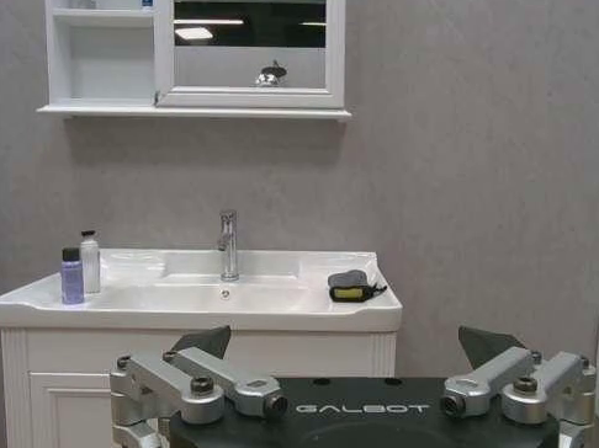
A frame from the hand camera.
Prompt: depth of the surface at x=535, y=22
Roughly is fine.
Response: I'd say 130cm.

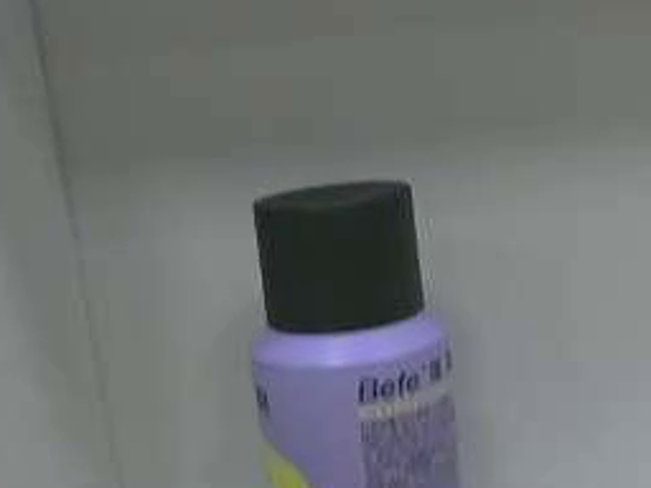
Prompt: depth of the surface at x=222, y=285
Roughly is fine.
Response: I'd say 26cm.

